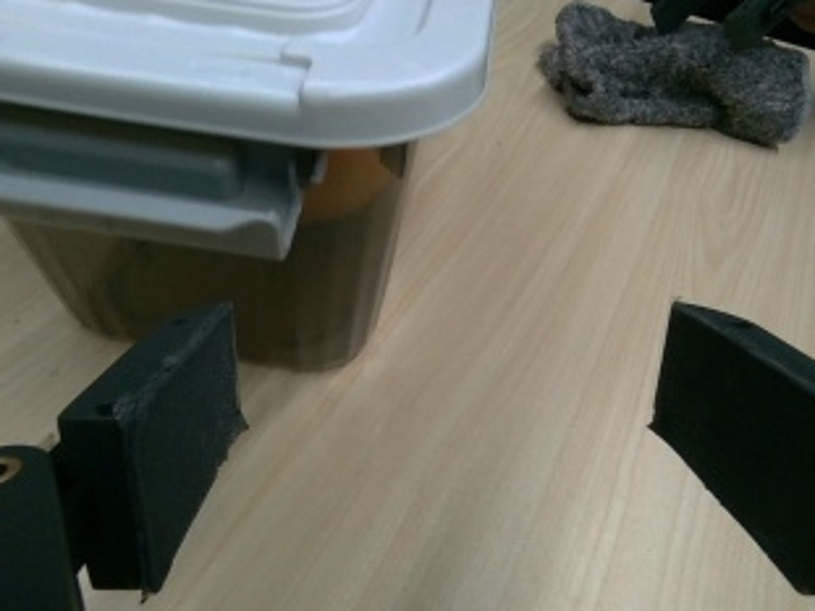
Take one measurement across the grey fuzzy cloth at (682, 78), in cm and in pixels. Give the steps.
Real size ≈ 17.5 cm
Endpoints: (540, 54), (807, 99)
Size in pixels = √((807 − 540)² + (99 − 54)²) = 271 px
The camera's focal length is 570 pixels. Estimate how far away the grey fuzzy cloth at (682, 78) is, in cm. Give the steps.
Depth = focal length × real size / size in pixels = 570 × 17.5 / 271 = 36.8 cm
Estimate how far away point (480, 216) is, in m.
0.305
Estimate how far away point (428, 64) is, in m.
0.124
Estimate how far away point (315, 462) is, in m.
0.203
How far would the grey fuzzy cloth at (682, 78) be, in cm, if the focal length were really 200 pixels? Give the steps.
Depth = focal length × real size / size in pixels = 200 × 17.5 / 271 = 12.9 cm
